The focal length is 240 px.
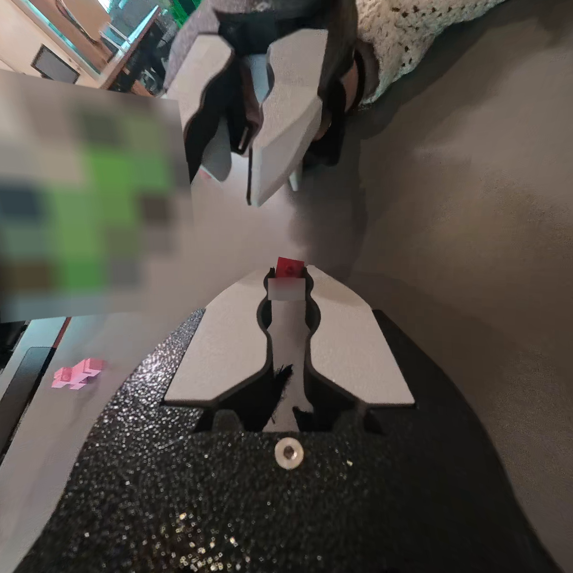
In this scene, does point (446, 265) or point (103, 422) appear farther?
point (446, 265)

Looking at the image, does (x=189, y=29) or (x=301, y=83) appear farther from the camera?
(x=189, y=29)

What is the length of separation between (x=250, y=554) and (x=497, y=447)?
0.344 feet

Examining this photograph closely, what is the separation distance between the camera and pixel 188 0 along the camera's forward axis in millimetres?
203

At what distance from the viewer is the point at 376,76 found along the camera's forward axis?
186 millimetres

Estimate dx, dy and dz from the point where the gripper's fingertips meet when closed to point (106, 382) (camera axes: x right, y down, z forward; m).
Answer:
(-0.182, 0.106, 0.098)

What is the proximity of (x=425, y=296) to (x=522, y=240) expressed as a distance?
0.165 feet

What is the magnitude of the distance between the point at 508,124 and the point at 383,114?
9.0cm

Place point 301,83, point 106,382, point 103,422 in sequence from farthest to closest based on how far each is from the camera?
point 106,382 → point 301,83 → point 103,422

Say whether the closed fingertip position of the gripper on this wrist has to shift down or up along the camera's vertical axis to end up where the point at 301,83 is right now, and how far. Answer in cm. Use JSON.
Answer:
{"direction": "up", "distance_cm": 8.2}

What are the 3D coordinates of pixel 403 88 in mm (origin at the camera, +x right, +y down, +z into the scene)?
(97, -165, 200)

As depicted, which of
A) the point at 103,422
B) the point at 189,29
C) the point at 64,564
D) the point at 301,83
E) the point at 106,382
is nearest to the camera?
the point at 64,564

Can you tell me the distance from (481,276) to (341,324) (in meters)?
0.084

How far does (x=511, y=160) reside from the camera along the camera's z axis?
0.438ft

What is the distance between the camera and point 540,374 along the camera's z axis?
9.5 centimetres

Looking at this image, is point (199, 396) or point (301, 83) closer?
point (199, 396)

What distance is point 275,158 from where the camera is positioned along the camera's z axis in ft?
0.347

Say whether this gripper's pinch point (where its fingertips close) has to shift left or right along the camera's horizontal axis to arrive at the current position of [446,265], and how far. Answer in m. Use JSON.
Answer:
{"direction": "right", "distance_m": 0.085}

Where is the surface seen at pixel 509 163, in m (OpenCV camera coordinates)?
(0.123, -0.068, 0.133)

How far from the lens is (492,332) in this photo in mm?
108

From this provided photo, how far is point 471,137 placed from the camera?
0.495ft

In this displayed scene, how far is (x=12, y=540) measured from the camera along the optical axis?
214mm

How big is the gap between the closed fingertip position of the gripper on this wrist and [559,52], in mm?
209

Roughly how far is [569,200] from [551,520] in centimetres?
13.1

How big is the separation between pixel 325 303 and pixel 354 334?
1.8 cm

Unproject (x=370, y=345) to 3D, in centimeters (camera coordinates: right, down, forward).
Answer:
(2.8, 2.0, 8.0)

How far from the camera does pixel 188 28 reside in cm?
13.4
